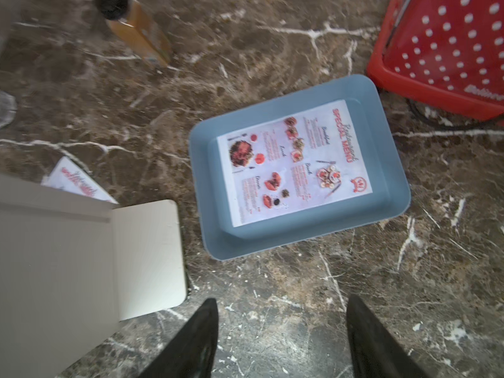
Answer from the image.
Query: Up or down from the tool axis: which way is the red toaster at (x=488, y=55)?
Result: up
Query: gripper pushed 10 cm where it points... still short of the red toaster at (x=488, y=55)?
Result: Yes.
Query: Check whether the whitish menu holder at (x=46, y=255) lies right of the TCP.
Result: No.
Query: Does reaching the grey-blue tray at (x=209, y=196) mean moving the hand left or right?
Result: left
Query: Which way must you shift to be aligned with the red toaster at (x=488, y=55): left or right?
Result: right
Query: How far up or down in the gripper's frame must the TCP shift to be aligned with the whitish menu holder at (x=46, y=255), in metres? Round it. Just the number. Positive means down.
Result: 0.06
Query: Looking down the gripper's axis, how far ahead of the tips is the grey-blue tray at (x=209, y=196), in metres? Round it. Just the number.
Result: 0.21
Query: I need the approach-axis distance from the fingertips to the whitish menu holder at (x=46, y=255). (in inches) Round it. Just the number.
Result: 3
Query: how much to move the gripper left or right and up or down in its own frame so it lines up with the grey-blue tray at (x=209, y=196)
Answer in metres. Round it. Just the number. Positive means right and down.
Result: -0.11, 0.06
